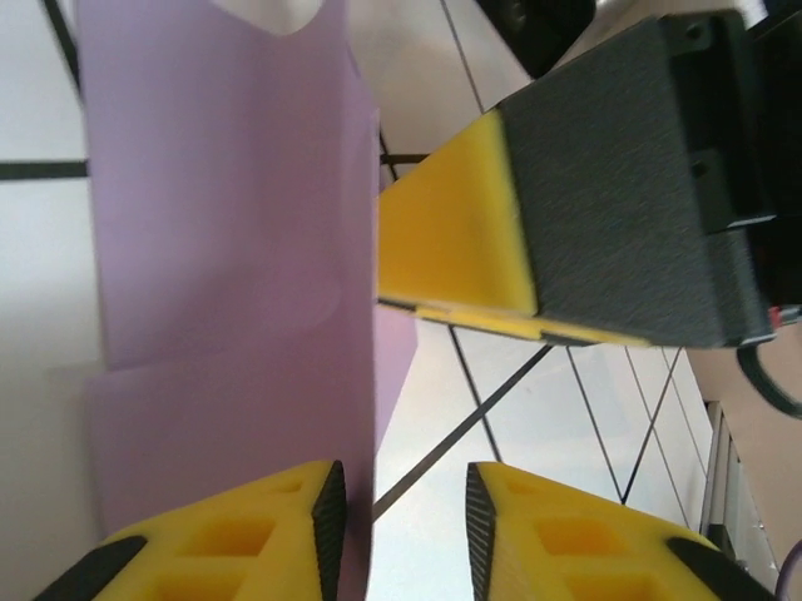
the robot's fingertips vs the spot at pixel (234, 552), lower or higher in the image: higher
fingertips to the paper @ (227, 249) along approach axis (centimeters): 4.5
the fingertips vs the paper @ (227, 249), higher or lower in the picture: lower
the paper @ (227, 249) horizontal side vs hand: left
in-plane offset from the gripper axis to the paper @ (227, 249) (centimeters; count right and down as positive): -4.3, -3.0
